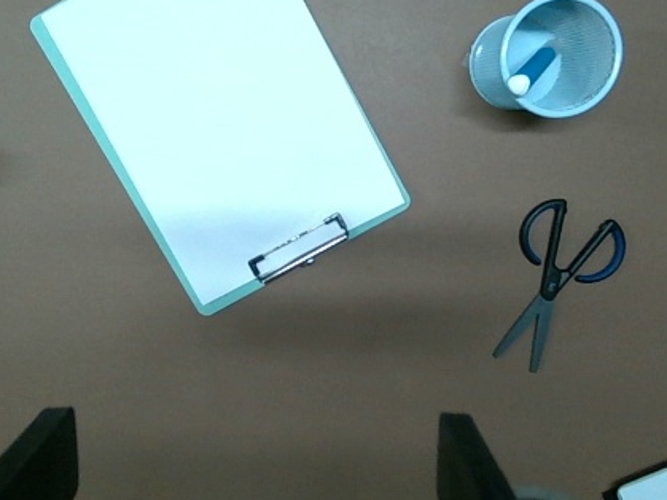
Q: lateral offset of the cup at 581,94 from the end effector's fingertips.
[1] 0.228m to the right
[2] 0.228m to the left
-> [1]
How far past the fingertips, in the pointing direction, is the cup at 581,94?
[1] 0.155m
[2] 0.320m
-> [2]
